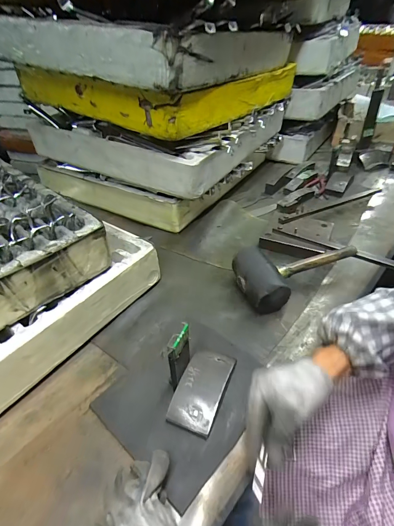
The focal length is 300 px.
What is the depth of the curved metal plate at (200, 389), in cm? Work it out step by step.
Edge pixels: (214, 352), (185, 429)
True size ≈ 11.3 cm
Size in the image = √((214 − 185)² + (429 − 352)²) = 82 px
Depth = focal length × true size / size in the image = 300 × 11.3 / 82 = 41.3 cm
